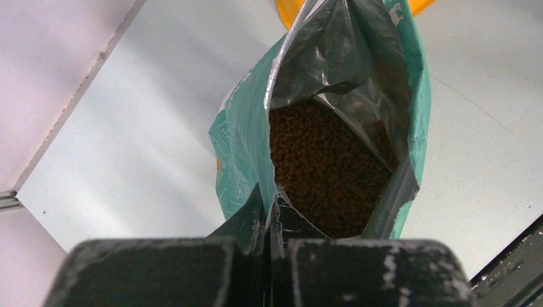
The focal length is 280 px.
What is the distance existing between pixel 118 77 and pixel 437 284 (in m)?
0.596

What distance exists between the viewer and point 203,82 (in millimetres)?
477

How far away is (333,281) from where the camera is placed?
31 millimetres

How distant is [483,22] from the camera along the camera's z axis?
0.385m

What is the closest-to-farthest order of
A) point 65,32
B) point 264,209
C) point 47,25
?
point 264,209
point 47,25
point 65,32

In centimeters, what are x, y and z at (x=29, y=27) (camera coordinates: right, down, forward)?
(-36.7, -19.2, 41.2)

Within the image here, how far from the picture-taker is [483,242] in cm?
38.9

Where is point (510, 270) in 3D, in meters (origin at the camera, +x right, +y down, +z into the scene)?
(0.330, 0.162, 0.380)

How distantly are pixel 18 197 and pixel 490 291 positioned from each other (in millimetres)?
872

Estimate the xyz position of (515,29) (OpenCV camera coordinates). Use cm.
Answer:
(33.4, -17.3, 37.7)

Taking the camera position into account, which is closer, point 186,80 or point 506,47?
point 506,47

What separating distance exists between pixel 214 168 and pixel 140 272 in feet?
1.487

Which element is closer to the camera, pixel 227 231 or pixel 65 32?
pixel 227 231

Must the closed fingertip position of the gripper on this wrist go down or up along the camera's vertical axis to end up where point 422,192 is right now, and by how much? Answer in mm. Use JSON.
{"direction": "down", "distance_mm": 39}

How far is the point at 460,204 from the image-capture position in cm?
39.5

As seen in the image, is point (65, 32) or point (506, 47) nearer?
point (506, 47)

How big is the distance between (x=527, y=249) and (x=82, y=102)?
776mm

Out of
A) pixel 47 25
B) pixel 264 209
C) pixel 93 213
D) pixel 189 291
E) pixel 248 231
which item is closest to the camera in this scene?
pixel 189 291

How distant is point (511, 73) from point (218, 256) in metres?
0.499

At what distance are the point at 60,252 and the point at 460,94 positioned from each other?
78.1 cm

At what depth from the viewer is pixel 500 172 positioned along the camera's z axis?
0.383 m

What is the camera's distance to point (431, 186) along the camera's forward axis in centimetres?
40.2

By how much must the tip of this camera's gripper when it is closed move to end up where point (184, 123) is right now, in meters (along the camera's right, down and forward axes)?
(-0.155, -0.073, 0.337)

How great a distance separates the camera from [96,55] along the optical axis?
527 mm

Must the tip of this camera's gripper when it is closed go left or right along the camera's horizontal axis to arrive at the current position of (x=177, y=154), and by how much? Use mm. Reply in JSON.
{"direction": "left", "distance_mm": 168}

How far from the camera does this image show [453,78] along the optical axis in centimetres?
39.4

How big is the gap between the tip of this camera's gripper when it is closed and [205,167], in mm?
350
